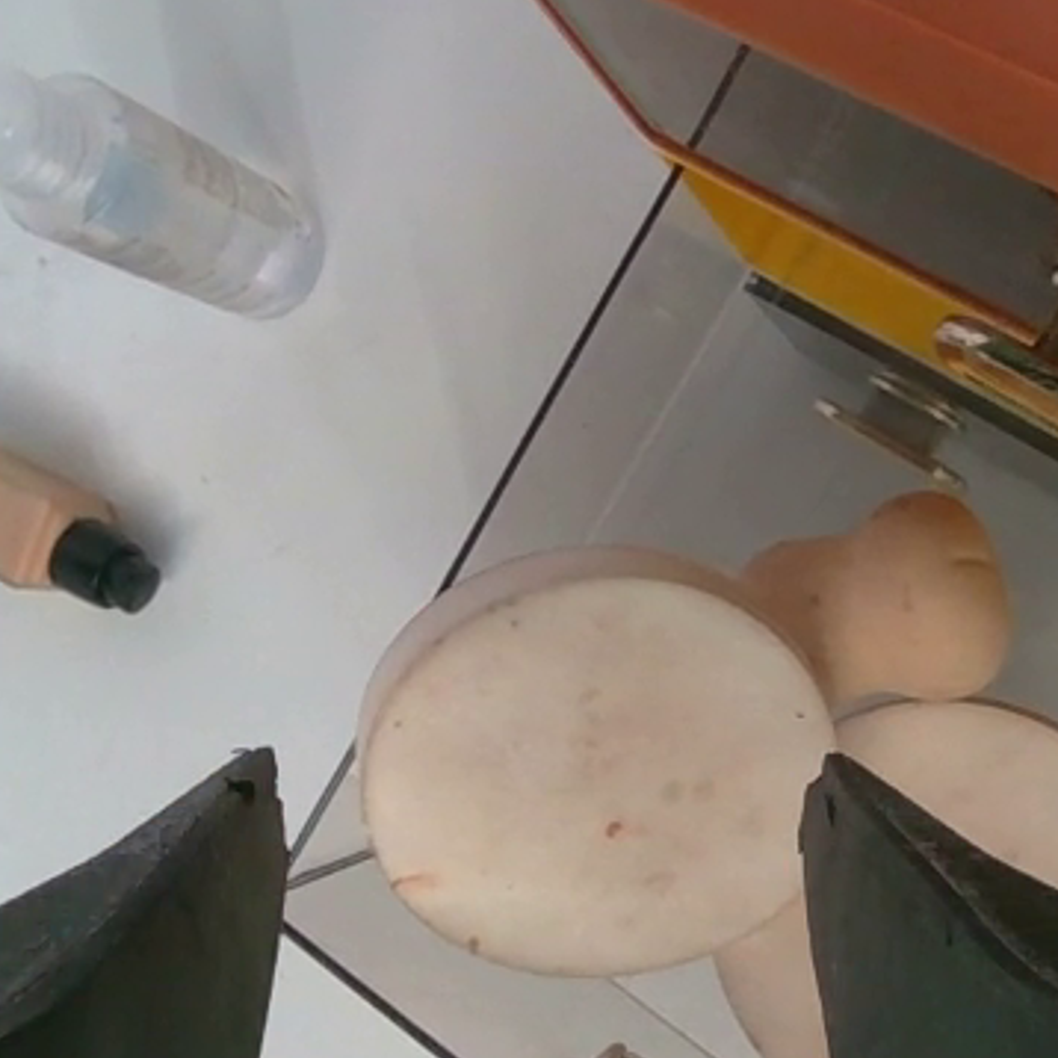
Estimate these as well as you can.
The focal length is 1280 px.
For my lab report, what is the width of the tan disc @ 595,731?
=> 8.2 cm
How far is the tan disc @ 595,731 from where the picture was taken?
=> 22.2 cm
